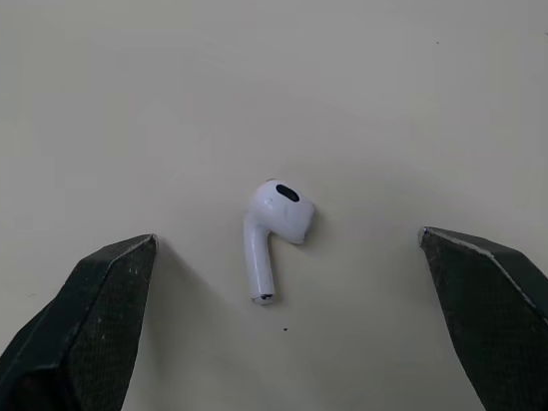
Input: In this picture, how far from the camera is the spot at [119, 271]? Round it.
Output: Roughly 3 in from the viewpoint.
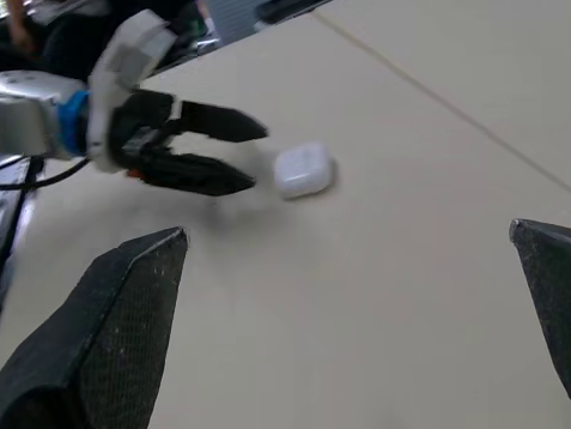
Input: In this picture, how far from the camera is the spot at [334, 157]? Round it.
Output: Roughly 15 in from the viewpoint.
